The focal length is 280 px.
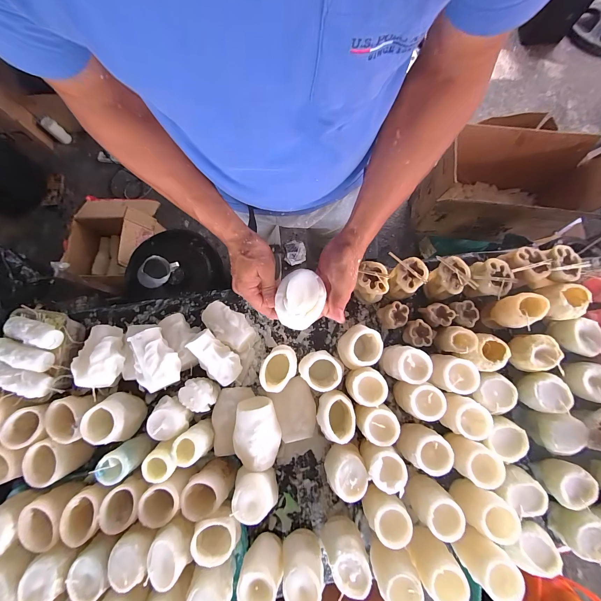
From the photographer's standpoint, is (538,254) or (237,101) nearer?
(237,101)

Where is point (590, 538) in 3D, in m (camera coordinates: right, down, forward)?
(0.491, 0.403, 0.470)

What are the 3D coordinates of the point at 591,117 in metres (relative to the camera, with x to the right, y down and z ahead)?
(1.363, -0.854, 1.298)

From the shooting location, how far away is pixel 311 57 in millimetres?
189

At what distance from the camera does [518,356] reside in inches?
20.44

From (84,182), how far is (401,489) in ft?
5.889

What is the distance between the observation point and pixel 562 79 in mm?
1369

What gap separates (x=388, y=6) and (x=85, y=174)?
5.708 feet

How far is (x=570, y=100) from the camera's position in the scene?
133.5 cm

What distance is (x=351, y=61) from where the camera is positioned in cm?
19.3

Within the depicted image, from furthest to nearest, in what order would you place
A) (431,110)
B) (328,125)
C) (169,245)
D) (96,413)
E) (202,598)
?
1. (169,245)
2. (96,413)
3. (202,598)
4. (431,110)
5. (328,125)

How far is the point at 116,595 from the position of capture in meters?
0.431

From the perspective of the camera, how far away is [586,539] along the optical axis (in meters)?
0.468

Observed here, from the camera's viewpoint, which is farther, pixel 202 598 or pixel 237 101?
pixel 202 598

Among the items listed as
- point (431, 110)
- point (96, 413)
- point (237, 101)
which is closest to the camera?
point (237, 101)

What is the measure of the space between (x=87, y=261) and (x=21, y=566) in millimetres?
1087

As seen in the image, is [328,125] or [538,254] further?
[538,254]

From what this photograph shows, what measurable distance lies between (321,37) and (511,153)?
98.1 cm

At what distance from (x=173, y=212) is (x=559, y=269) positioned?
57.43 inches

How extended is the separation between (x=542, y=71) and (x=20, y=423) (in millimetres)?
2347

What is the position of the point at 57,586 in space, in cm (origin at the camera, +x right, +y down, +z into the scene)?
(-37.5, 44.0, 42.7)

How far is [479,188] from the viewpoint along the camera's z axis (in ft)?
3.137

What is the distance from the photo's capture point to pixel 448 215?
91.0 cm
